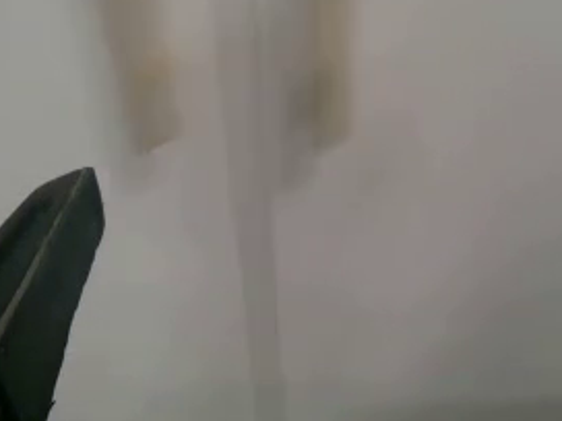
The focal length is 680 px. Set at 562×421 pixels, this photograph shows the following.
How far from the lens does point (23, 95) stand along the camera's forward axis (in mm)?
288

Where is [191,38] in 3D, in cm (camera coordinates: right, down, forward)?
(-3.6, -7.0, 27.3)

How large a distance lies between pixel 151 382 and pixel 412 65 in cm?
26.3

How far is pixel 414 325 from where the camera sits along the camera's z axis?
397 millimetres

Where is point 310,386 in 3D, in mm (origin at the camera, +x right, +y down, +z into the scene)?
(20, 116, 437)

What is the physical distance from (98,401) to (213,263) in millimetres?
153

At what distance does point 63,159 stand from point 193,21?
9.3 centimetres

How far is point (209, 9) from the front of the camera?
265 millimetres

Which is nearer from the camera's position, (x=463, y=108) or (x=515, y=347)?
(x=463, y=108)

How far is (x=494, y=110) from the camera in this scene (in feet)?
0.977

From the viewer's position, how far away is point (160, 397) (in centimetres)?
43.8

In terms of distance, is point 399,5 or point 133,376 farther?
point 133,376

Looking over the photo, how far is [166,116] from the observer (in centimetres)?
29.6

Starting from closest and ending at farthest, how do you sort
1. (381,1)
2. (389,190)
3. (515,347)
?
(381,1)
(389,190)
(515,347)

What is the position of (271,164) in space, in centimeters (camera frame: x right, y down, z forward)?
(-0.4, -2.2, 31.5)

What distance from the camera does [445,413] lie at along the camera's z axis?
0.463 metres

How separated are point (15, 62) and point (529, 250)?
26.9 cm

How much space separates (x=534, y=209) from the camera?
33.7 cm

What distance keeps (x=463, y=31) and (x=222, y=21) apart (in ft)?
0.323

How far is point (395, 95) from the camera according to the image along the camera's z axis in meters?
0.292

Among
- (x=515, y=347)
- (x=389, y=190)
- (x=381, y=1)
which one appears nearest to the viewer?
(x=381, y=1)

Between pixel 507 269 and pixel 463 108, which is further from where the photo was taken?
pixel 507 269

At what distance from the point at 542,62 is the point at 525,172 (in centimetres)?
6.0
